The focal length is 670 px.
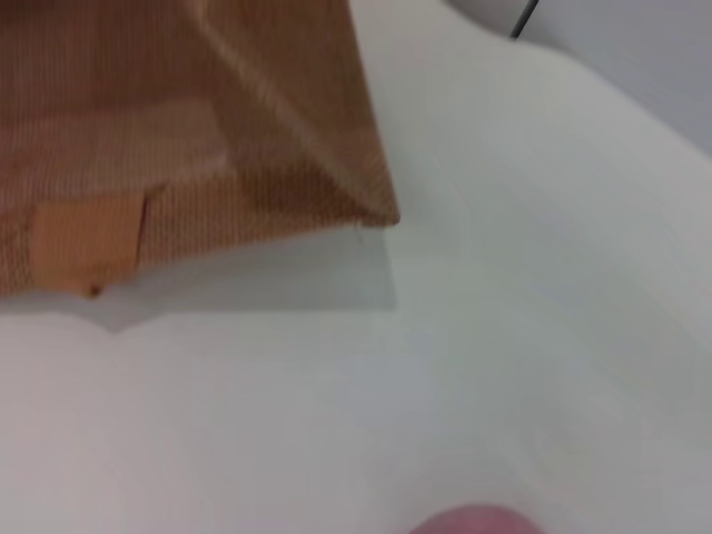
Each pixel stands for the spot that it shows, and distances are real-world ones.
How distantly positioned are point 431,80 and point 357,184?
121mm

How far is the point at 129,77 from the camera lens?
26.1 cm

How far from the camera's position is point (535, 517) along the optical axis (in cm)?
23.4

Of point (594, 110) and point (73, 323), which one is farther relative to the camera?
point (594, 110)

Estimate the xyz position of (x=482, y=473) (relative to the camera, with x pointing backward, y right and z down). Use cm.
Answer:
(-23.7, 4.2, 7.2)

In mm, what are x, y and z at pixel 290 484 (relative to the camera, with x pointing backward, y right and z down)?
(-224, -24, 72)

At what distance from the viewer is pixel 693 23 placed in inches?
12.65

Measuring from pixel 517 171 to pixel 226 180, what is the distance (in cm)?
13.5

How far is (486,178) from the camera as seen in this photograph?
0.966ft

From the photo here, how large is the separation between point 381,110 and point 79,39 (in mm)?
125

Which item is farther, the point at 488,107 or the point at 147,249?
the point at 488,107

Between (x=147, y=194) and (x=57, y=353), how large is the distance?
0.202ft

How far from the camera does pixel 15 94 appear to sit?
256 millimetres

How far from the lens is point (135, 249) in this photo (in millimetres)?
217

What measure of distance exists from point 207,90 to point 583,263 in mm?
168

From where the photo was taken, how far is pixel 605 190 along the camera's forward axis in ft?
0.997

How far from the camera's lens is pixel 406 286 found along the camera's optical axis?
0.866ft

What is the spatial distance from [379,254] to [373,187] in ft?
0.173

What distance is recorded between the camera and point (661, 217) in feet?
0.994

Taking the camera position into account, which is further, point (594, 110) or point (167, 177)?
point (594, 110)

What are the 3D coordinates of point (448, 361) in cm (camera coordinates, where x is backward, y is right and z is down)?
(-25.3, 3.2, 3.5)
